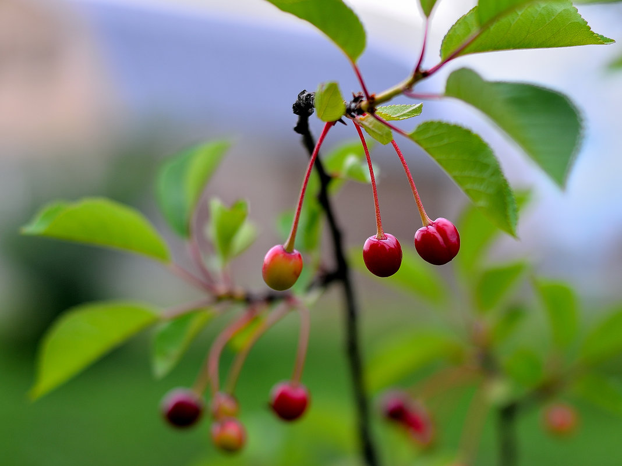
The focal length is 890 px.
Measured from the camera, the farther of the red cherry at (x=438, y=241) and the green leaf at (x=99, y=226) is the green leaf.
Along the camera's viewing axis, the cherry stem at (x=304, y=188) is 23cm out.
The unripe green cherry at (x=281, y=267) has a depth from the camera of 23cm.
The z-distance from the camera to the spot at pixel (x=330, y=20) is 23cm.
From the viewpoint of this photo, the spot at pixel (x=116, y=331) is 33cm away.
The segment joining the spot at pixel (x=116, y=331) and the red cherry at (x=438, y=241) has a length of 16cm.
